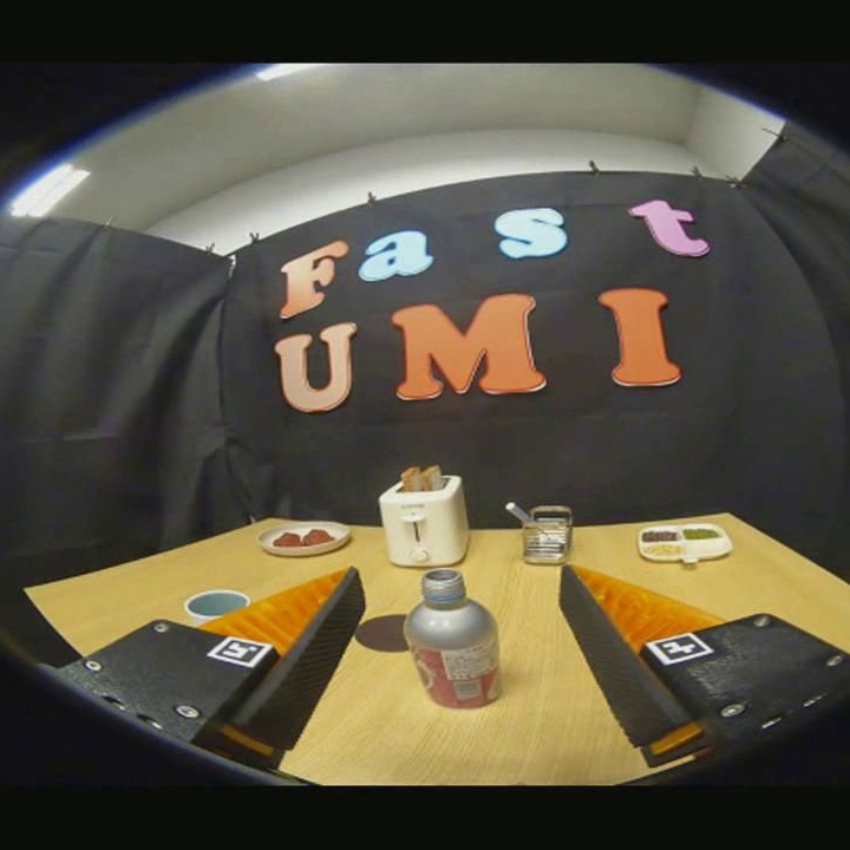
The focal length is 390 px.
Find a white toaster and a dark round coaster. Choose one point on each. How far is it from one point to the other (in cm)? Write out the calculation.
White toaster: at (424, 521), depth: about 64.9 cm
Dark round coaster: at (380, 634), depth: about 41.7 cm
Offset across the image: about 12.3 cm
Depth offset = 64.9 - 41.7 = 23.2 cm
Total distance = sqrt(offset across the image^2 + depth offset^2) = sqrt(12.3^2 + 23.2^2) = 26.3 cm
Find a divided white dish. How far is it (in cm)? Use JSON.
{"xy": [685, 542], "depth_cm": 56.5}
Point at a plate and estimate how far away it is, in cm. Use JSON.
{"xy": [272, 546], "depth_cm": 78.4}
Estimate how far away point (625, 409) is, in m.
0.839
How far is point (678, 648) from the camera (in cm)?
6.9
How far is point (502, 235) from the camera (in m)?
0.869
